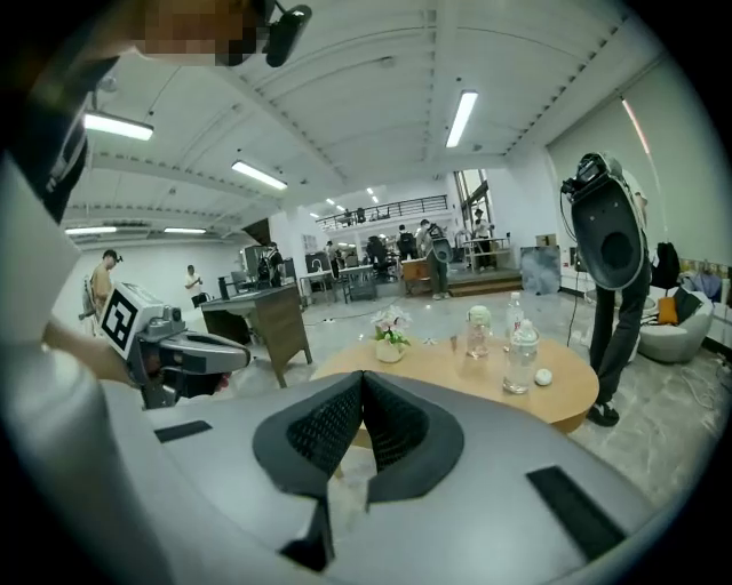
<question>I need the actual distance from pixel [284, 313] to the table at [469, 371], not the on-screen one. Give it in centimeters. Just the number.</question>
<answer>125.1</answer>
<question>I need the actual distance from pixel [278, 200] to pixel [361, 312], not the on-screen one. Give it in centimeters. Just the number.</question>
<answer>371.3</answer>
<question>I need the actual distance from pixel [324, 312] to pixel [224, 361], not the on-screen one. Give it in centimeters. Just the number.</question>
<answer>335.6</answer>
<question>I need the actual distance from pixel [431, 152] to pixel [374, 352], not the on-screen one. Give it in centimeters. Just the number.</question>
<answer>371.2</answer>
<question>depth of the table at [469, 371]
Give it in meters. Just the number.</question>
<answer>0.494</answer>
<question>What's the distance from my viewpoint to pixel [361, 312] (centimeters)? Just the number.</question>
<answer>303.8</answer>
